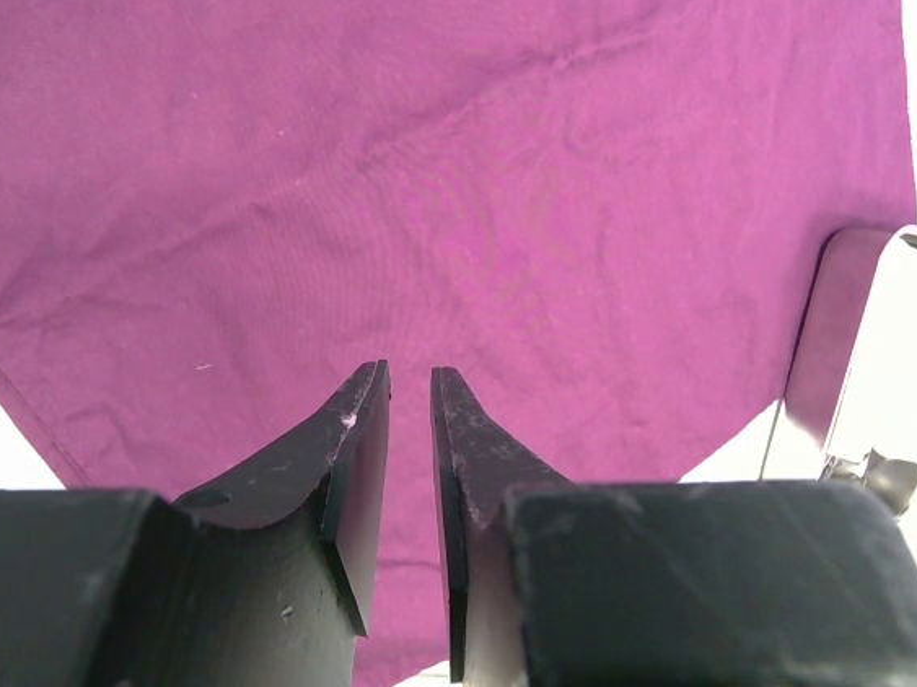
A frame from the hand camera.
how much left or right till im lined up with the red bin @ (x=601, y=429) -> I can't see the red bin here.
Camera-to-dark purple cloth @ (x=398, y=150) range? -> The dark purple cloth @ (x=398, y=150) sits about 31.8 centimeters away.
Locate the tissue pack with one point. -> I don't see the tissue pack anywhere in the frame.
